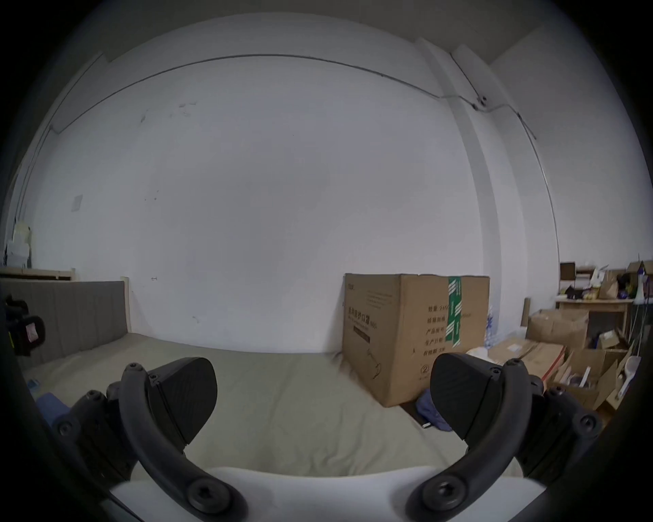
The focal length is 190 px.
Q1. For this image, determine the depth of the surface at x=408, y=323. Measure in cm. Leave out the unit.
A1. 58.6

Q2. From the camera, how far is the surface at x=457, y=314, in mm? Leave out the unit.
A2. 630

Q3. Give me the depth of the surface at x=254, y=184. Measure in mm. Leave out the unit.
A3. 1107

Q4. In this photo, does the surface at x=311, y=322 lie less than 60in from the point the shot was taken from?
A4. yes

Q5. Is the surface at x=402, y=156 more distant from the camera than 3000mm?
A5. no

